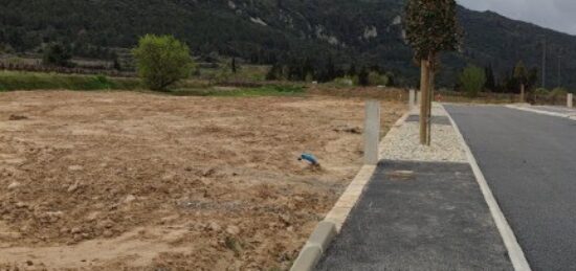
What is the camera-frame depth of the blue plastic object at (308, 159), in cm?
1370.3
